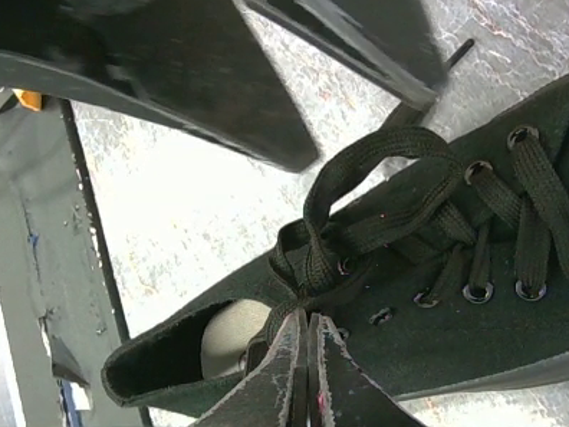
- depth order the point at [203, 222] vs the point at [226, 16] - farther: the point at [203, 222]
